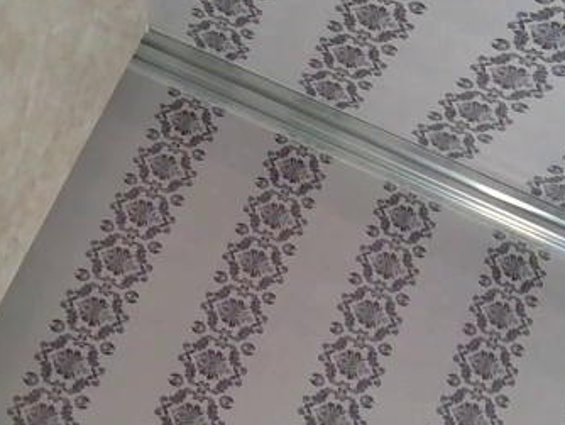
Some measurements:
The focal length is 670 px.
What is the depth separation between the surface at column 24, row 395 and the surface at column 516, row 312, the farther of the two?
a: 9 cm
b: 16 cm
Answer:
b
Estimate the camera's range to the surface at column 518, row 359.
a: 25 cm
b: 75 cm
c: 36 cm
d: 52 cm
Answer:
b
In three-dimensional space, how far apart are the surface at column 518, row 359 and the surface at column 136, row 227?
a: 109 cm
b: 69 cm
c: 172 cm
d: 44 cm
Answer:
d
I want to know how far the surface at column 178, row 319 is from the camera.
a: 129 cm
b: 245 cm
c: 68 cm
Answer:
c
